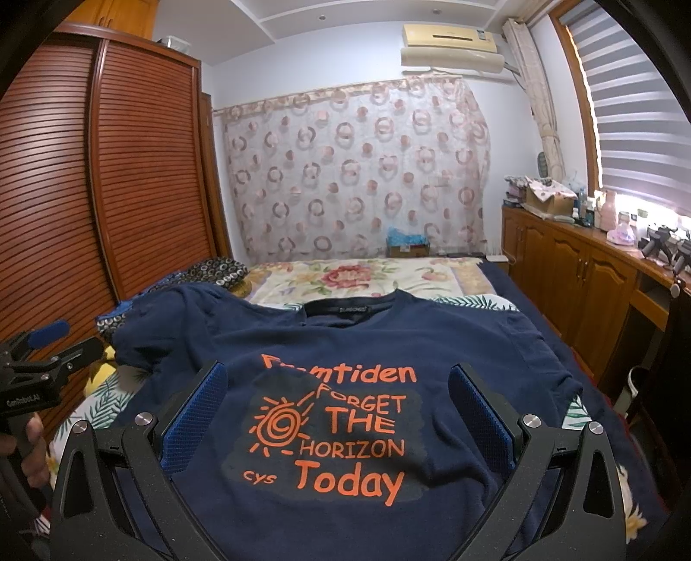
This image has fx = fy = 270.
Prompt: Between the spot at pixel (x=347, y=189) and the spot at pixel (x=412, y=265), which is nearer the lens?
Response: The spot at pixel (x=412, y=265).

Prompt: dist the bed @ (x=388, y=276) to the spot at pixel (x=470, y=385)? Roughly is fine.
Response: Somewhere around 126 centimeters.

Prompt: The bed @ (x=388, y=276) is how far from the camera? Roughly is fine.
Response: Somewhere near 133 centimeters.

Prompt: Is the camera more than 490 centimeters away from the spot at pixel (x=356, y=171)?
Response: no

